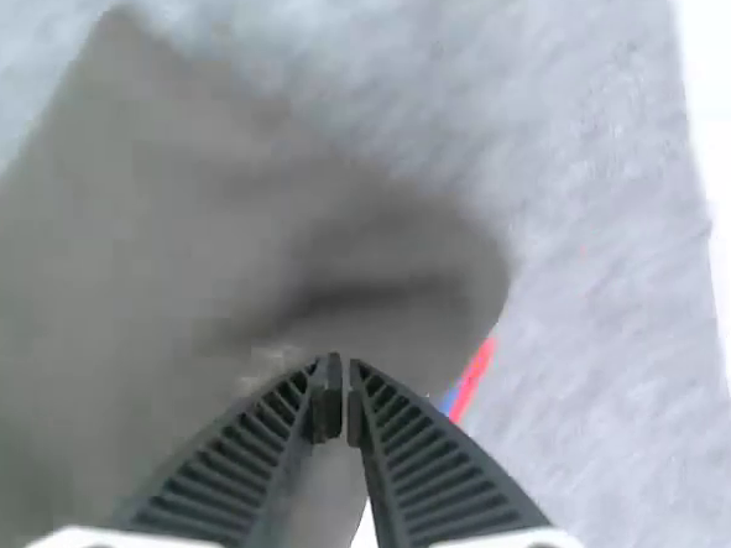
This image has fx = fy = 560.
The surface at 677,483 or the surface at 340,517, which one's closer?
The surface at 340,517
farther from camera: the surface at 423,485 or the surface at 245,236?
The surface at 245,236
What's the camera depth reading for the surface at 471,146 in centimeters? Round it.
Approximately 28 centimeters
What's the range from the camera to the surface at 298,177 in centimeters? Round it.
Approximately 25 centimeters
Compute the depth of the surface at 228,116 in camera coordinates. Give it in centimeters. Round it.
Approximately 25 centimeters
